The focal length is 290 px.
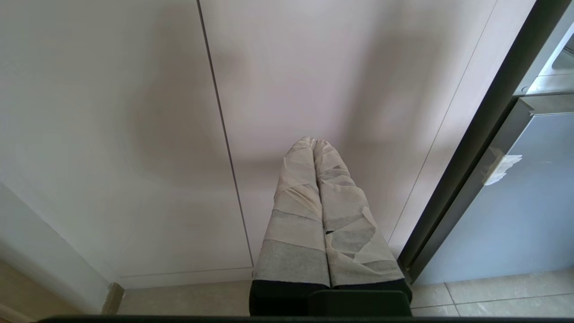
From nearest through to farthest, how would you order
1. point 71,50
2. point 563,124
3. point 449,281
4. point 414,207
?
point 71,50 → point 563,124 → point 414,207 → point 449,281

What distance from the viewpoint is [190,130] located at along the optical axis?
579 mm

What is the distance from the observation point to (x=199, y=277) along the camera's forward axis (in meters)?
1.043

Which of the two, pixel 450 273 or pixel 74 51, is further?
pixel 450 273

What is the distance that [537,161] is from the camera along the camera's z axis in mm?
616

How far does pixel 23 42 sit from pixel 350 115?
21.26 inches

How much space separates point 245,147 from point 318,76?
0.702 feet

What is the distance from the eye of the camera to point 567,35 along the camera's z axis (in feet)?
1.620

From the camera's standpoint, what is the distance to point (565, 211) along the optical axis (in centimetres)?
77.7

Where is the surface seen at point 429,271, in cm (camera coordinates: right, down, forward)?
(51.1, 36.9, 99.8)

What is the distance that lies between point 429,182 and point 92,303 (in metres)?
1.036

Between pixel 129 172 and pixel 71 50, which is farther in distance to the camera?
pixel 129 172

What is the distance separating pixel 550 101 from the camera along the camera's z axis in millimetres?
552

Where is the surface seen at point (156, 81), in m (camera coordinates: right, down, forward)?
(-0.210, -0.138, 0.498)

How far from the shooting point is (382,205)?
83.3 cm

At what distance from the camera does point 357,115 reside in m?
0.594

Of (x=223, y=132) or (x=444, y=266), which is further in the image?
(x=444, y=266)

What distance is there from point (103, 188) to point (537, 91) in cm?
92.6

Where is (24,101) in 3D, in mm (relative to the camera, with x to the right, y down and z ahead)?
(-426, -103, 497)

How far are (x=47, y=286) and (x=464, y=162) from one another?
1.070 meters

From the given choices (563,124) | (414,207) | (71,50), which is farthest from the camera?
(414,207)

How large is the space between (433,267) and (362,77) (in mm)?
761

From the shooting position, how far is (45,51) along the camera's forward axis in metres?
0.444
